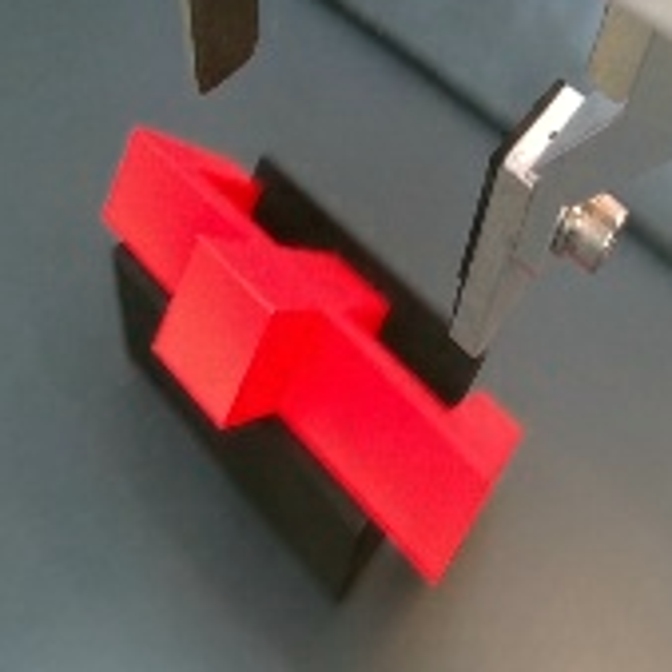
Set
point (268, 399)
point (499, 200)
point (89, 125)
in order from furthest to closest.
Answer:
point (89, 125) → point (268, 399) → point (499, 200)

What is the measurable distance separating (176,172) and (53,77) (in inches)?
7.00

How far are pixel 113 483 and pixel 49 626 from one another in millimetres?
44

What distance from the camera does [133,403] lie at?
25.6 cm

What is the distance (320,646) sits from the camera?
223 mm

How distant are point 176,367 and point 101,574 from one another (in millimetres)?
80

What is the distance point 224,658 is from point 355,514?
0.065 metres

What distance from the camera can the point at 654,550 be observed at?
0.858 ft

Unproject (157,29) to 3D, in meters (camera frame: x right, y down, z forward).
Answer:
(-0.113, -0.145, 0.380)

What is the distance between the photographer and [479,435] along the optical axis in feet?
0.665

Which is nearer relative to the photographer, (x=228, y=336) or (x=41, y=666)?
(x=228, y=336)

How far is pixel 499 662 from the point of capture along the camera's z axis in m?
0.231

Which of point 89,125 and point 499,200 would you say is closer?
point 499,200

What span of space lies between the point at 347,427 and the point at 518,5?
263mm

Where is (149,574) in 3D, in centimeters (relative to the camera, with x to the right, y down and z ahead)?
(-6.8, 6.5, 22.5)

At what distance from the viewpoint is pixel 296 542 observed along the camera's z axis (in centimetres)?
22.9

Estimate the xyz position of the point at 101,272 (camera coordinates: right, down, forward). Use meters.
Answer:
(-0.110, -0.022, 0.285)

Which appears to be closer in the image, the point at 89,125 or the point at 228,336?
the point at 228,336

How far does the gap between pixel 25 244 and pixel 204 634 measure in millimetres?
165

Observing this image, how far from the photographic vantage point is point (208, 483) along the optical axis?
0.245 metres

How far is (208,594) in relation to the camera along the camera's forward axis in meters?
0.225

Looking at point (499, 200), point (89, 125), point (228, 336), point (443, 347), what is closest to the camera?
point (499, 200)

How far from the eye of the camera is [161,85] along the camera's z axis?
1.163ft
